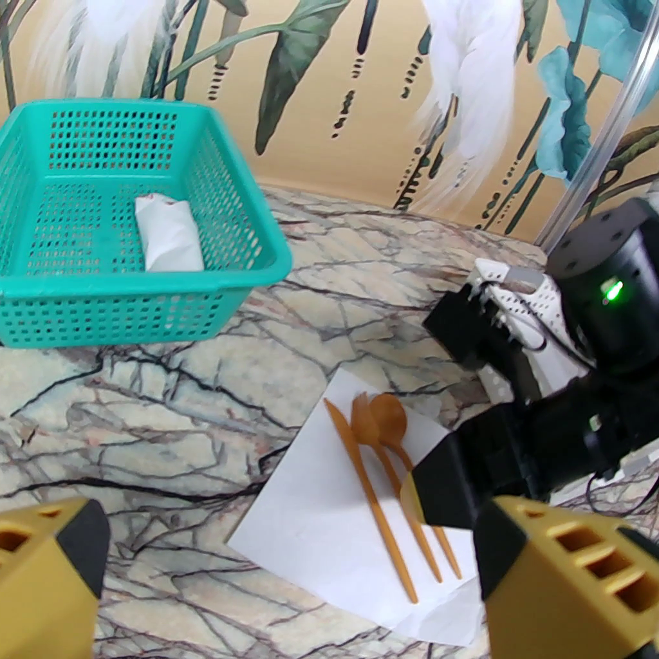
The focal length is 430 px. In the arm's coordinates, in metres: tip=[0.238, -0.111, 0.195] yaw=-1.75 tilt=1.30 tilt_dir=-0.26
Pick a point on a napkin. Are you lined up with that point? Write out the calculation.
Napkin: pixel (311, 521)
Going straight down, the gripper lands at: (195, 604)
Offset right in the picture ≈ 0.077 m
Offset up in the picture ≈ 0.067 m
Picture right, in the arm's axes = (cos(yaw), sin(yaw)) = (cos(-1.75), sin(-1.75)) = (-0.178, -0.984)
Picture up, in the arm's axes = (-sin(yaw), cos(yaw)) = (0.984, -0.178)
Move = offset right × picture right + offset up × picture up = 0.077 × (-0.178, -0.984) + 0.067 × (0.984, -0.178) = (0.052, -0.088) m
Target = tip + move = (0.238, -0.111) + (0.052, -0.088) = (0.290, -0.199) m
Distance to move = √(0.052² + (-0.088)²) = 0.102 m
Lined up (within 0.02 m)? 0.102 ≥ 0.02, so no
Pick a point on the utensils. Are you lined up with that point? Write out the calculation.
Utensils: pixel (380, 463)
Going straight down, the gripper lands at: (195, 604)
Offset right in the picture ≈ 0.140 m
Offset up in the picture ≈ 0.120 m
Picture right, in the arm's axes = (cos(yaw), sin(yaw)) = (cos(-1.75), sin(-1.75)) = (-0.178, -0.984)
Picture up, in the arm's axes = (-sin(yaw), cos(yaw)) = (0.984, -0.178)
Move = offset right × picture right + offset up × picture up = 0.140 × (-0.178, -0.984) + 0.120 × (0.984, -0.178) = (0.093, -0.159) m
Target = tip + move = (0.238, -0.111) + (0.093, -0.159) = (0.331, -0.270) m
Distance to move = √(0.093² + (-0.159)²) = 0.184 m
Lined up (within 0.02 m)? 0.184 ≥ 0.02, so no
